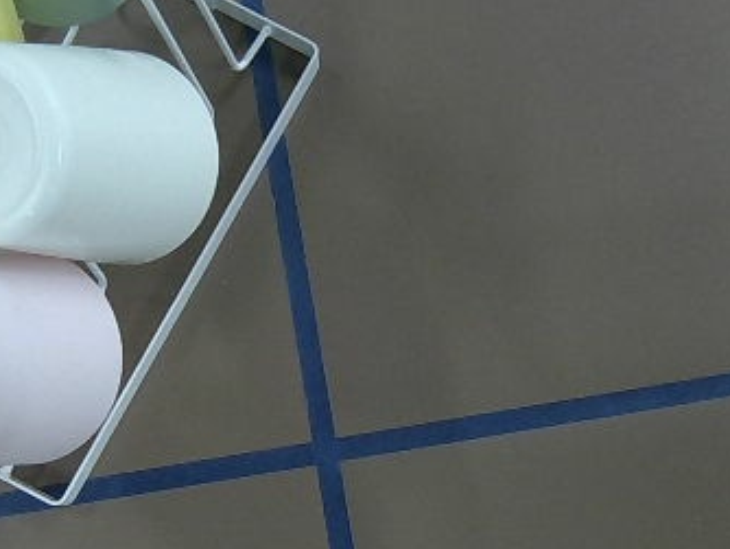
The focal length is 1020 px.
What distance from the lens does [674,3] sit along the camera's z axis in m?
0.471

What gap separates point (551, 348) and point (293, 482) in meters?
0.123

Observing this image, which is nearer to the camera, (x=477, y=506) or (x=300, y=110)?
(x=477, y=506)

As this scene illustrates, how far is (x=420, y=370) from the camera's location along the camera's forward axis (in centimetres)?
43.1

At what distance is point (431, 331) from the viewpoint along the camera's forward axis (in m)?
0.435

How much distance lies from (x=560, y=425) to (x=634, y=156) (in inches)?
4.83

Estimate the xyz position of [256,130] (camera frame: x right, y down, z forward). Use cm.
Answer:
(-4.8, -6.3, 45.6)

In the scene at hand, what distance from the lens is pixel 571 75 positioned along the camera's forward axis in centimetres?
46.3

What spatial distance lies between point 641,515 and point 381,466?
10.9cm

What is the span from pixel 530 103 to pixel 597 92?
0.099 feet

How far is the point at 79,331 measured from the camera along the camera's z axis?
1.050ft

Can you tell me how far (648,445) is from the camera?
42.4 centimetres

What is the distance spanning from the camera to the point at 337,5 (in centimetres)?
47.0

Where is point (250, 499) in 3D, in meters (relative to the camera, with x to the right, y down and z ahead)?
(-0.048, 0.094, 0.417)

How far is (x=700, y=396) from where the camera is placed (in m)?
0.429

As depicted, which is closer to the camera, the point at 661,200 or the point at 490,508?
the point at 490,508

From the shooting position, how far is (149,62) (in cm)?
34.8

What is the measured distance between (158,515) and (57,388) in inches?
5.00

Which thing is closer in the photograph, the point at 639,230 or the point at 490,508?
the point at 490,508

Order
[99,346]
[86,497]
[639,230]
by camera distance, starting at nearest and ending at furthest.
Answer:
[99,346] < [86,497] < [639,230]

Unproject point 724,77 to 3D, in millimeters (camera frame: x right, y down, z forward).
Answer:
(158, -86, 463)

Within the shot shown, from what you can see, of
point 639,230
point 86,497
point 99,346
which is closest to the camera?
point 99,346

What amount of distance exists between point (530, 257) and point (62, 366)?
21.5 cm
